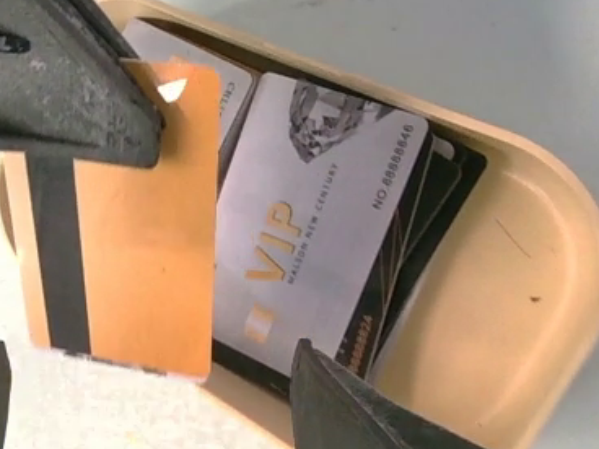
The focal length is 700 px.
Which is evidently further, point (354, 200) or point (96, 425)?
point (96, 425)

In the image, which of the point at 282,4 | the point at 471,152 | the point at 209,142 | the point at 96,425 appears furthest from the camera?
the point at 96,425

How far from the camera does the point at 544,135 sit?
220mm

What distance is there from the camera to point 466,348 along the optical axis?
221 mm

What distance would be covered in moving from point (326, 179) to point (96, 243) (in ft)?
0.25

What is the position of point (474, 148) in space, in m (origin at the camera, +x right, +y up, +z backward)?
(0.047, 0.021, -0.211)

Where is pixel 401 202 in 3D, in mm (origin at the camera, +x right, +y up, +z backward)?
(27, 6, -210)

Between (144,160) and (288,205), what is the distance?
0.243 ft

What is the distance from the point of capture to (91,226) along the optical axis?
168 millimetres

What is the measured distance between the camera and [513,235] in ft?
0.72

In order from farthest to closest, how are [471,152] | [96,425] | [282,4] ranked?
[96,425] > [282,4] > [471,152]

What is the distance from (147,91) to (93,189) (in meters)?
0.03

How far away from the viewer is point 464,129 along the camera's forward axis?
0.19 metres

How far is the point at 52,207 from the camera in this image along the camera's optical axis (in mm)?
169

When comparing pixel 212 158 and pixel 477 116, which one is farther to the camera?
pixel 477 116

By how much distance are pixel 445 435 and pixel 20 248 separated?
120 millimetres

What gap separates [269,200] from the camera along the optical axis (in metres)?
0.22

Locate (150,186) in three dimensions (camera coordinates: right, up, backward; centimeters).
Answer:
(-3.5, 0.9, -16.1)

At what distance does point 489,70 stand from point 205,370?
0.404ft

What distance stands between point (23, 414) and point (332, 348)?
15.5cm

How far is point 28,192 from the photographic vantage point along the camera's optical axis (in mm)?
169

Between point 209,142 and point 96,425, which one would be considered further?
point 96,425

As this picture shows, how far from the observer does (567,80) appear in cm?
21.8
